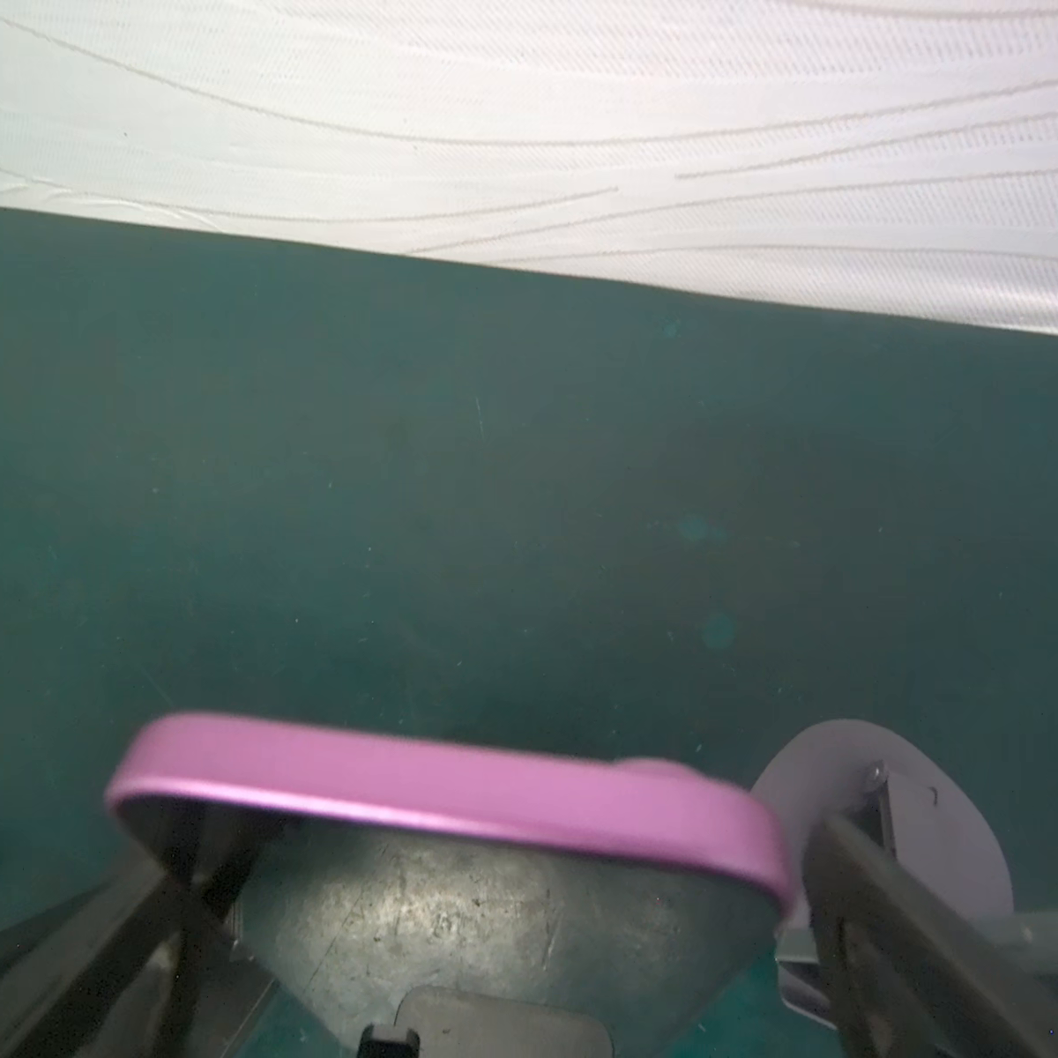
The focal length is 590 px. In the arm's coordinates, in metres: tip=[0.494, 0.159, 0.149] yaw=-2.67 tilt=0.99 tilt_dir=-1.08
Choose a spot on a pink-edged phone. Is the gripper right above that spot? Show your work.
Pink-edged phone: at (442, 778)
Going straight down, the gripper lands at: (508, 849)
Gap right in the picture: about -0.004 m
Gap up in the picture: about 0.004 m
Picture right, in the arm's axes = (cos(yaw), sin(yaw)) = (cos(-2.67), sin(-2.67)) = (-0.891, -0.454)
Picture up, in the arm's axes = (-sin(yaw), cos(yaw)) = (0.454, -0.891)
Move = gap right * picture right + gap up * picture up = -0.004 * (-0.891, -0.454) + 0.004 * (0.454, -0.891) = (0.005, -0.002) m
Goal = tip + move = (0.494, 0.159) + (0.005, -0.002) = (0.499, 0.157) m
Length of the move = sqrt(0.005^2 + (-0.002)^2) = 0.005 m
Lined up (within 0.02 m)? 0.005 < 0.02, so yes
